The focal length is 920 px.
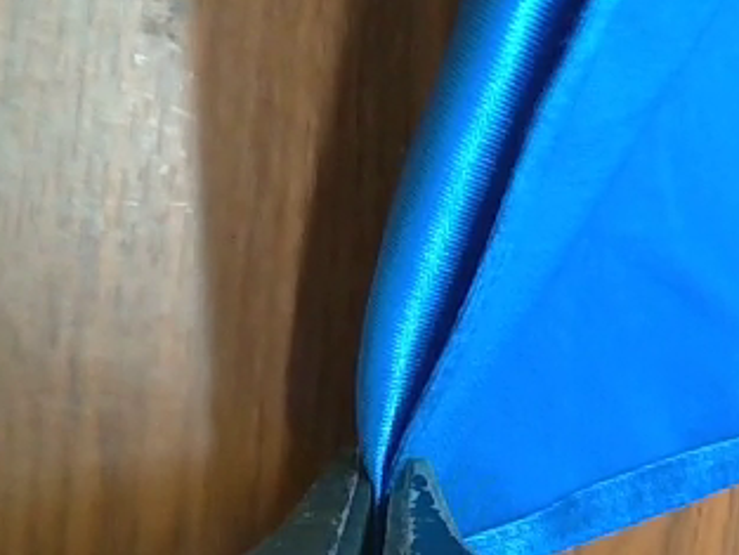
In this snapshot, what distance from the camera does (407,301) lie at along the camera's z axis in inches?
5.84

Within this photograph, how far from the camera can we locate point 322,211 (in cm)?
15.5

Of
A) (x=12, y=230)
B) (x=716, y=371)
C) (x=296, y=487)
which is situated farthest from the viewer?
(x=716, y=371)

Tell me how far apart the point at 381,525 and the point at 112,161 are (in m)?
0.065

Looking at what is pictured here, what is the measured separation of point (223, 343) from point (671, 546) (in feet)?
0.392

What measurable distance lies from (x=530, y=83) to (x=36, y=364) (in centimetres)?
9.2

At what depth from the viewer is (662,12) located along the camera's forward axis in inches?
7.34

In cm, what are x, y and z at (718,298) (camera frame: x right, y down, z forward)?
(7.9, 0.5, 20.4)

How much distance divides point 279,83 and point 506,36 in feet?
0.128

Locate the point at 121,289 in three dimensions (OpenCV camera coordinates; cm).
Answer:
(-3.6, 0.2, 13.8)

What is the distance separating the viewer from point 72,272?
0.440 ft

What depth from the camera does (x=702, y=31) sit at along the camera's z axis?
0.644 ft

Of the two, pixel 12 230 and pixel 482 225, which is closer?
pixel 12 230

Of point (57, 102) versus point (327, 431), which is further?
point (327, 431)

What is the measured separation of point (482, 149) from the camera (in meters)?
0.154

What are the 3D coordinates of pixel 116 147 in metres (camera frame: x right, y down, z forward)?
(-0.036, -0.019, 0.137)

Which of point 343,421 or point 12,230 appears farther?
point 343,421

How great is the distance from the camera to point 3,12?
0.424ft

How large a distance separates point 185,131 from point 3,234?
30 millimetres

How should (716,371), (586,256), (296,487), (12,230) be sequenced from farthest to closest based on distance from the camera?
(716,371) > (586,256) > (296,487) > (12,230)

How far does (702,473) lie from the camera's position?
8.06 inches

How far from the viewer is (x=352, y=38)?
15.7 centimetres
